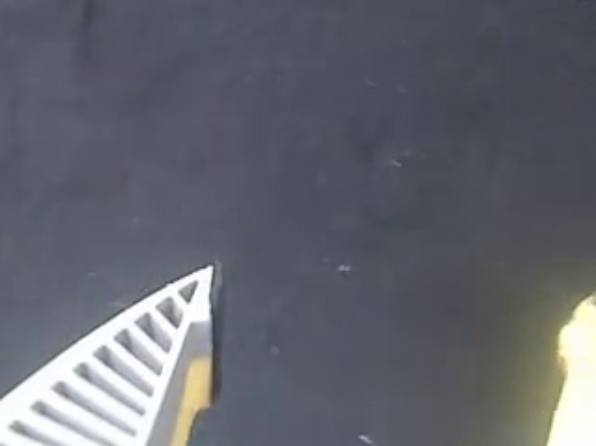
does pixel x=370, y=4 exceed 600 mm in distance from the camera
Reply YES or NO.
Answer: NO
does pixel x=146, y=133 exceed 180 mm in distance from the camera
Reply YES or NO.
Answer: YES
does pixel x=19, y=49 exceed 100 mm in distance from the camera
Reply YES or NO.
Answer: YES
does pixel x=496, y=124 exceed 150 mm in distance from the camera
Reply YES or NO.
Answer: YES
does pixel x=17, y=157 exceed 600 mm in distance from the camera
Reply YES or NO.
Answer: NO
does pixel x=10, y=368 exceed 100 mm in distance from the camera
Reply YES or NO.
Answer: YES
